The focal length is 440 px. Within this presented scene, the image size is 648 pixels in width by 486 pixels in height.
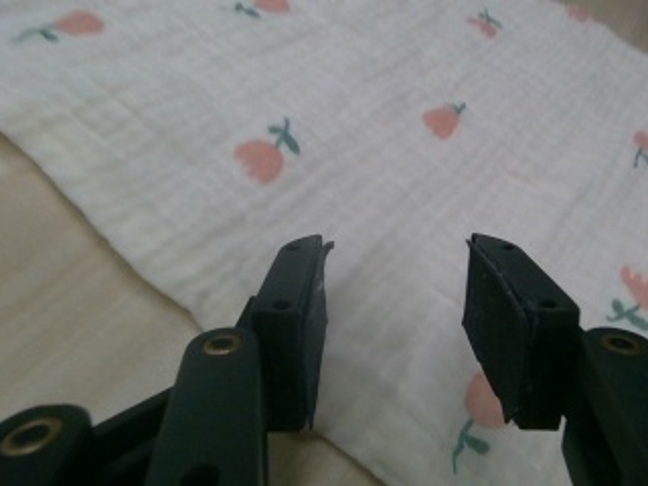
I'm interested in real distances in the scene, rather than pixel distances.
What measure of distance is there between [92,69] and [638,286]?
21.4 cm

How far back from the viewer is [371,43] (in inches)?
8.08

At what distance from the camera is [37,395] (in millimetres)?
106

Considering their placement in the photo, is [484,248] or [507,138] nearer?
[484,248]

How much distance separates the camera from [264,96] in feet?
0.57

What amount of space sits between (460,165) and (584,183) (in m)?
0.06

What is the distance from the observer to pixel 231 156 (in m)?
0.15

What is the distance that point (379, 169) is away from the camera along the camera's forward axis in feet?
0.53

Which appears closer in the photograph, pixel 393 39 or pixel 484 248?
pixel 484 248

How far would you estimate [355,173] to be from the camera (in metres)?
0.16

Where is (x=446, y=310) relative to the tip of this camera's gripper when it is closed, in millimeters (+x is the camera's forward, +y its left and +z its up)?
(22, -21, -14)

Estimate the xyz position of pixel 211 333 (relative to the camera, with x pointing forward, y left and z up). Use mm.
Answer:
(73, 18, -15)

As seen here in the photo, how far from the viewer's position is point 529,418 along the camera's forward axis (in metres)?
0.07

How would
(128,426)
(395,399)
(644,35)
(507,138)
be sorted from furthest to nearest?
(644,35) → (507,138) → (395,399) → (128,426)

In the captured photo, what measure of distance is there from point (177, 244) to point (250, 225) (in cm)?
2.2

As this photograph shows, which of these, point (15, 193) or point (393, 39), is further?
point (393, 39)

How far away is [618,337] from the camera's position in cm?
6.3

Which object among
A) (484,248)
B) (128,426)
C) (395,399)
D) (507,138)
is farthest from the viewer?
(507,138)

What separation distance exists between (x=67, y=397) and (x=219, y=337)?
0.195 feet

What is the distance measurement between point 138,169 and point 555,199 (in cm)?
15.4

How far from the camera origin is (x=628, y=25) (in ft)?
0.88

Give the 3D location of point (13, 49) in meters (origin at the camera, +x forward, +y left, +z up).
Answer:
(0.163, 0.110, 0.069)

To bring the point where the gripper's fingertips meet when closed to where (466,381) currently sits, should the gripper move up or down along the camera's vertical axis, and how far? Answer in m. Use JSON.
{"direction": "down", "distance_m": 0.032}

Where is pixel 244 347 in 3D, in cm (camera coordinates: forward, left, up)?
(6.8, 1.2, -1.6)

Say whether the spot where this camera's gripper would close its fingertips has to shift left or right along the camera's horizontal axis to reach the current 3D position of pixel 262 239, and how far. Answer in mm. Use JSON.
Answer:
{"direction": "left", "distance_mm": 36}

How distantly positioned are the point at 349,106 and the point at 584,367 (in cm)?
14.1

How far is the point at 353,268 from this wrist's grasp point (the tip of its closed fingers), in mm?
26
